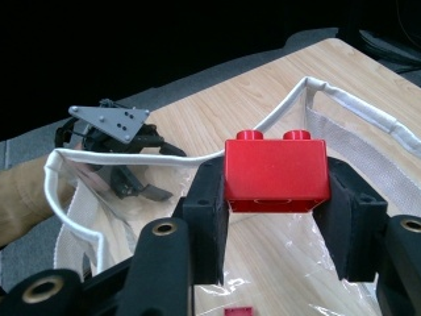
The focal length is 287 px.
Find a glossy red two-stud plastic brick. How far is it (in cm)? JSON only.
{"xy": [274, 170], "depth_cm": 9.2}
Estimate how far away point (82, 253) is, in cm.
22.4
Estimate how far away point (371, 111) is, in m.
0.202
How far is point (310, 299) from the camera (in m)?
0.316
